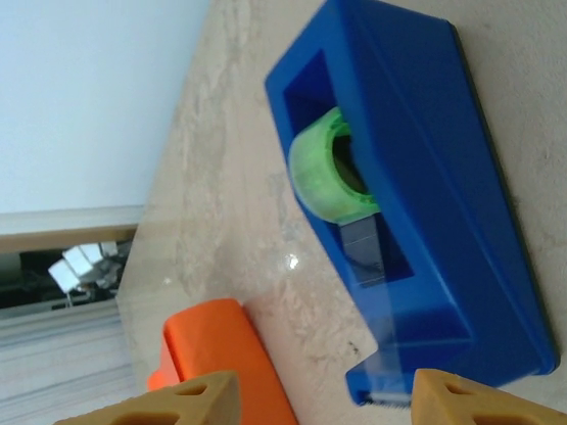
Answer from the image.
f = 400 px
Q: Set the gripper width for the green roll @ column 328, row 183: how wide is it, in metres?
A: about 0.022 m
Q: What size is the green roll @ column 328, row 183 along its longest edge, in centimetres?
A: about 3.7 cm
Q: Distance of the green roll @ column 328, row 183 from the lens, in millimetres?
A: about 137 mm
